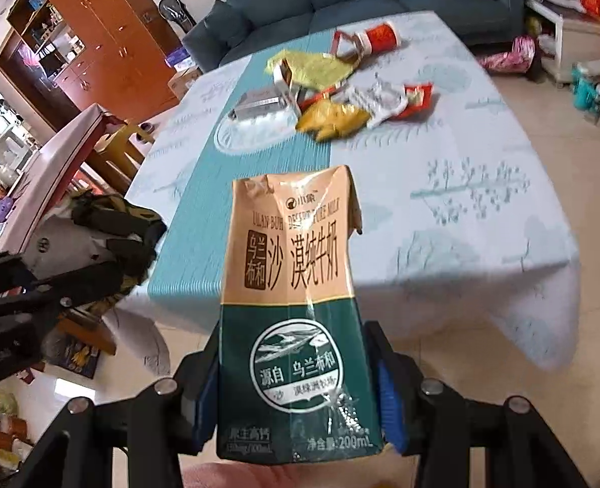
Q: distance between the small milk carton at [297, 318] and the spot at [233, 125]? No need to be exact.
About 19 inches.
Report the depth value at the spot at [476, 475]. No need to be exact.
About 21 inches.
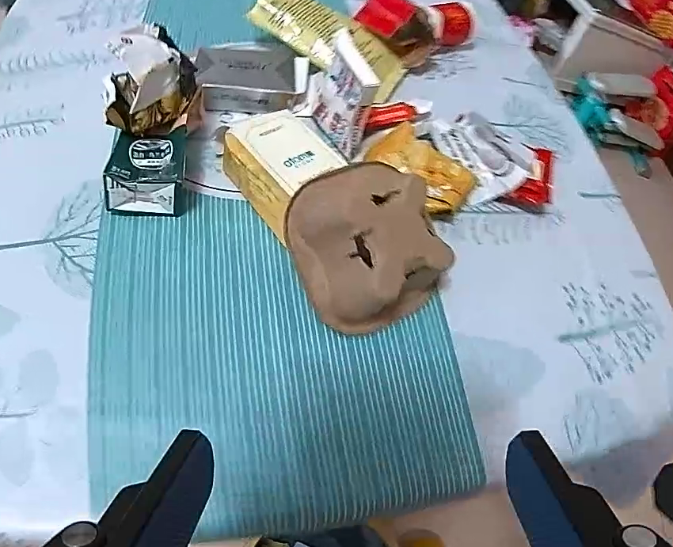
Q: distance between the spot at [511, 44] and the brown pulp tray at [368, 252]? No need to be exact.
About 18 inches.
Report the depth value at the green box at [145, 172]. No need to be exact.
About 12 inches.
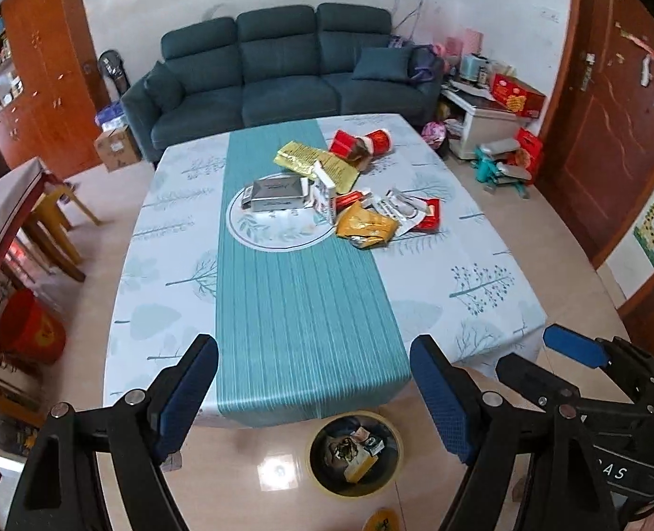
Q: distance between the spot at [235, 444] and the dark teal sofa at [279, 66]? No need to be exact.
About 88 inches.
Report the depth value at the spot at [326, 155]. No need to be exact.
About 21 inches.
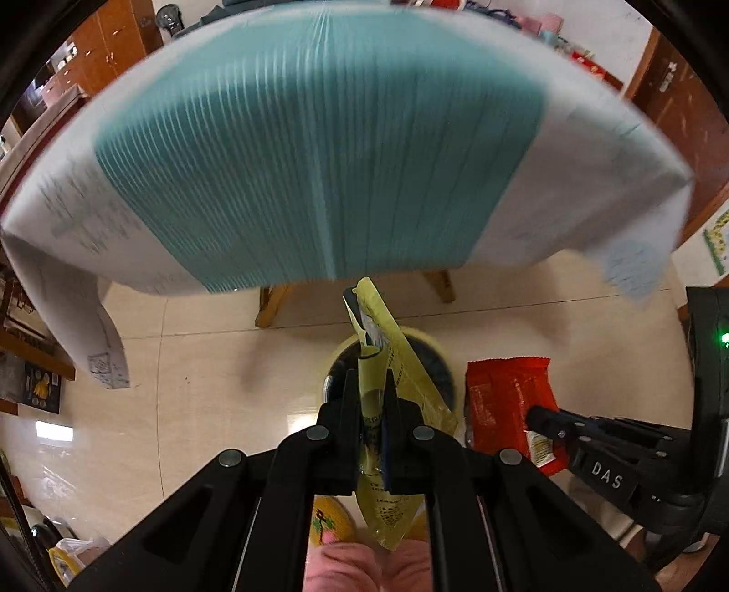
Q: distance between the draped tabletop at [318, 150] and the bin at [437, 363]? No need to be exact.
About 17 inches.
Report the depth value at the bin at [437, 363]. No need to be exact.
About 19 inches.
